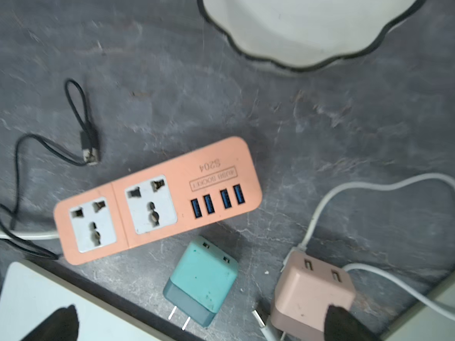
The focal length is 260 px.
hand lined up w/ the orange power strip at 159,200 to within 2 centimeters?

No

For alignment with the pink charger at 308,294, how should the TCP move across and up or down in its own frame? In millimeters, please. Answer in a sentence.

To line the gripper up with the pink charger at 308,294 in its own frame, it should move 67 millimeters right and 52 millimeters down.

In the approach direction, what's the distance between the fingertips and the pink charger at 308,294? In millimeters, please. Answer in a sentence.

To be level with the pink charger at 308,294, the gripper must still advance 54 millimeters.

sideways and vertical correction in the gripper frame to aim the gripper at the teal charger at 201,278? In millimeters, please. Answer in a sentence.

Aligning the claw with the teal charger at 201,278 in gripper coordinates takes 1 millimeter left and 59 millimeters down.

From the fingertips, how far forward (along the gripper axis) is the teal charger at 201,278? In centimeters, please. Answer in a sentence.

The forward distance from the fingertips along the tool axis to the teal charger at 201,278 is 7.2 centimeters.

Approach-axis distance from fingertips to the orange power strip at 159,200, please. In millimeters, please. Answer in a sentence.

The approach depth from the fingertips to the orange power strip at 159,200 is about 97 millimeters.

